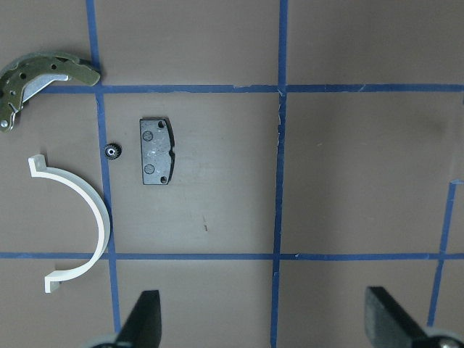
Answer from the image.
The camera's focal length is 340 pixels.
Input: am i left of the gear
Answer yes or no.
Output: No
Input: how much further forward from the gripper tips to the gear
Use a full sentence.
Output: The approach-axis offset between the TCP and the gear is 29.7 cm.
